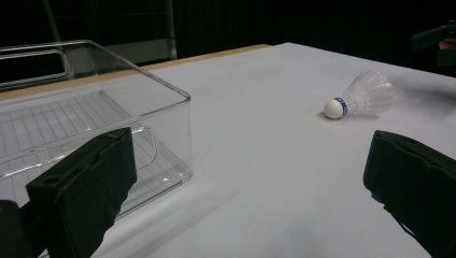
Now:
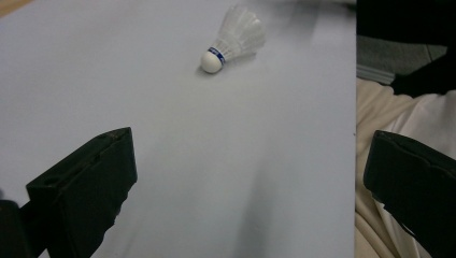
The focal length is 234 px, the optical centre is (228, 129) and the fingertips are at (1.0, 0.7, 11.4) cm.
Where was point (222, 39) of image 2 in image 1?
[349, 92]
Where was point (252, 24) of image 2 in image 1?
[381, 85]
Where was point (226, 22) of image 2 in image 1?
[357, 80]
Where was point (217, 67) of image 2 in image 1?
[338, 114]
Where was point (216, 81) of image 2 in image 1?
[333, 125]
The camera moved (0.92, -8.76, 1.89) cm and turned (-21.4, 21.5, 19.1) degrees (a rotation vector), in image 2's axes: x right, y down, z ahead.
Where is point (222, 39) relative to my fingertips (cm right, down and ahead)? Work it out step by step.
Same point in image 1: (349, 92)
Lens distortion: small
Corrected for the turn = (349, 92) rotated by (21.4, -21.5, -19.1) degrees = (229, -25)
Parallax in y = -25 - 39 = -64 px
Pixels from centre = -25 - 129 = -154 px
Depth = (focal length × move down - pixels from centre × move ahead) / parallax = (234 × (-8.76) - (-154) × 1.89) / (-64) = (-2049.84 - (-291.06)) / (-64) = -1758.78 / (-64) = 27.5 cm
Right of the camera = (x - centre x) × depth / focal length = (222 - 228) × 27.5 / 234 = -0.7 cm
Down from the camera = (y - centre y) × depth / focal length = (39 - 129) × 27.5 / 234 = -10.6 cm
From the fingertips = (right, down, depth) - fingertips = (-0.7, -10.6, 27.5) - (1.0, 0.7, 11.4) = (-1.7, -11.3, 16.1) cm
Between the fingers? no
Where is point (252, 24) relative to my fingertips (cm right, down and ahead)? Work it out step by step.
Same point in image 1: (381, 85)
Lens distortion: small
Corrected for the turn = (381, 85) rotated by (21.4, -21.5, -19.1) degrees = (256, -39)
Parallax in y = -39 - 24 = -63 px
Pixels from centre = -39 - 129 = -168 px
Depth = (focal length × move down - pixels from centre × move ahead) / parallax = (234 × (-8.76) - (-168) × 1.89) / (-63) = (-2049.84 - (-317.52)) / (-63) = -1732.32 / (-63) = 27.5 cm
Right of the camera = (x - centre x) × depth / focal length = (252 - 228) × 27.5 / 234 = 2.8 cm
Down from the camera = (y - centre y) × depth / focal length = (24 - 129) × 27.5 / 234 = -12.3 cm
From the fingertips = (right, down, depth) - fingertips = (2.8, -12.3, 27.5) - (1.0, 0.7, 11.4) = (1.8, -13.0, 16.1) cm
Between the fingers? no
